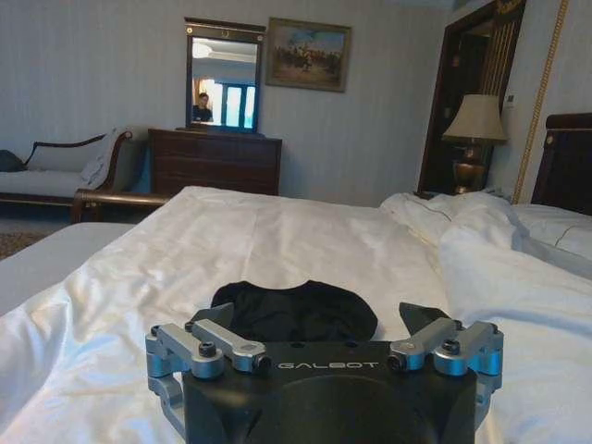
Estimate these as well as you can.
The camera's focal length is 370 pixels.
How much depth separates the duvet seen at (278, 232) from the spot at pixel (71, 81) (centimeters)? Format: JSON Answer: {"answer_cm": 214}
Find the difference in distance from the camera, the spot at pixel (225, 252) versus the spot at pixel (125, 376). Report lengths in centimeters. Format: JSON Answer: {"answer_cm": 48}
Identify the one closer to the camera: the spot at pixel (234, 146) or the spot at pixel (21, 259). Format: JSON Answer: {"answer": "spot at pixel (21, 259)"}
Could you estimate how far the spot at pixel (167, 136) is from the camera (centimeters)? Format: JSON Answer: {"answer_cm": 312}
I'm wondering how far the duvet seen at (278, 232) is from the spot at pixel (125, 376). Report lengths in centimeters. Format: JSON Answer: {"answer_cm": 77}
